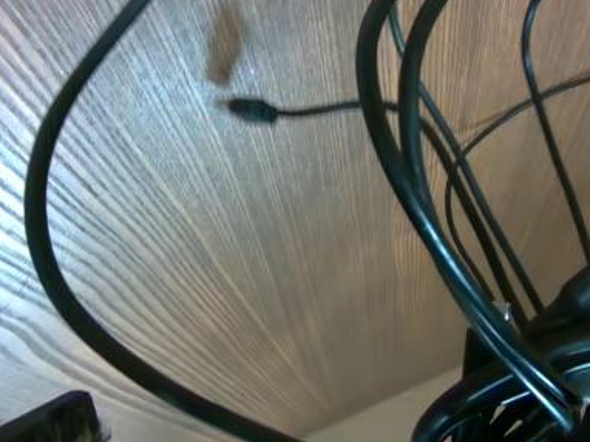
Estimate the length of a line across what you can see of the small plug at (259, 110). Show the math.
Real span ≈ 2.4 cm
Opposite edges: (227, 107), (278, 113)
Apparent span = √((278 - 227)² + (113 - 107)²) = 51 px
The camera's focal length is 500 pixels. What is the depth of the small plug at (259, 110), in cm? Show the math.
Distance = focal length · real span / apparent span = 500 · 2.4 / 51 = 23.5 cm
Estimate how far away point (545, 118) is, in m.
0.334
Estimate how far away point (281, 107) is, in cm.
23.9
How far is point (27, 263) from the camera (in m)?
0.255
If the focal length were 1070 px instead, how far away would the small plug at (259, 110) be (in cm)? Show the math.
Distance = focal length · real span / apparent span = 1070 · 2.4 / 51 = 50.4 cm
